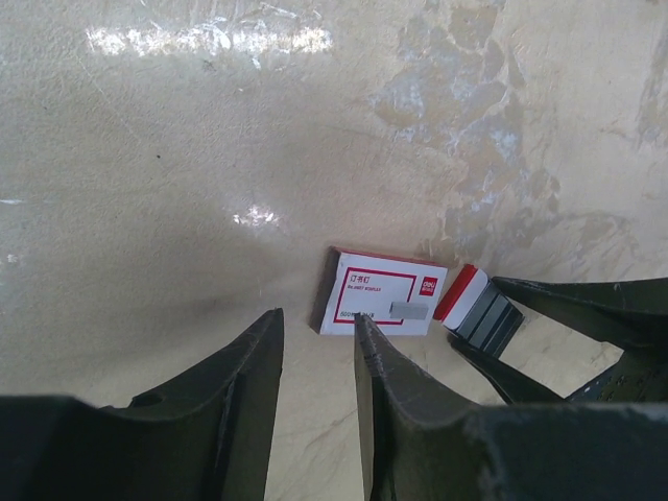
> how far away is point <77, 179> from the camera in this shot
[meters]
roughly 0.128 m
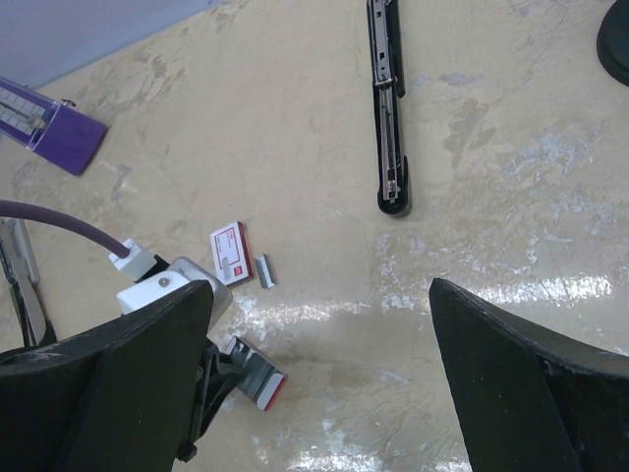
> how far away is point <422, 62> from the camera in this shot
[meters]
roughly 0.409 m
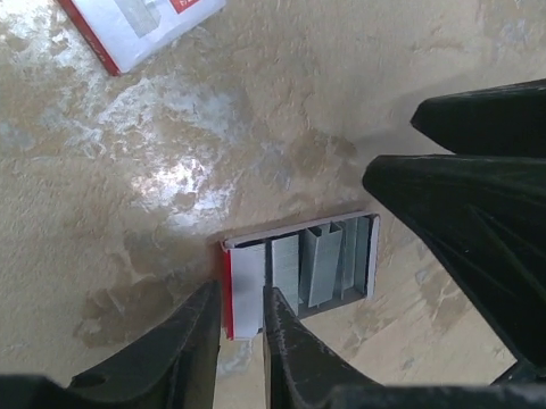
> how far away is point <183, 323> from the camera in this shot
[meters]
roughly 0.104 m
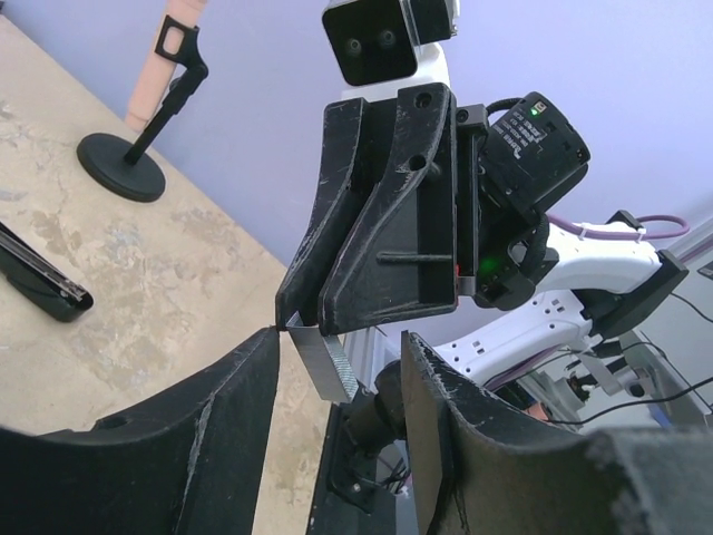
> how far away is point <78, 382> from the camera in this shot
[meters]
roughly 0.367 m
